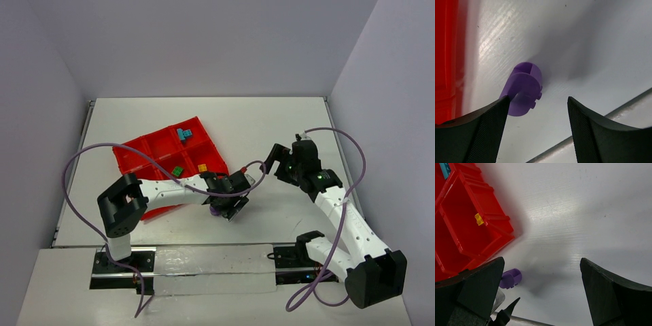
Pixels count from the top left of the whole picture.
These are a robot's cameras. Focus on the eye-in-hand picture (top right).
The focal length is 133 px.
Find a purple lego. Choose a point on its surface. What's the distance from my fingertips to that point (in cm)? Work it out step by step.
Where the fingertips would meet: pixel (537, 98), depth ≈ 14.9 cm
Purple lego: pixel (524, 89), depth ≈ 14.2 cm
Forward = object depth - fingertip depth = 14.2 - 14.9 = -0.7 cm
Right of the fingertips ≈ -1.4 cm
Down from the fingertips ≈ -1.0 cm
Distance = √(forward² + right² + down²) = √((-0.7)² + (-1.4)² + (-1.0)²) = 1.9 cm
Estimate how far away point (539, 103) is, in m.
0.191
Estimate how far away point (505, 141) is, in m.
0.237
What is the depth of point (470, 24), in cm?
14.3
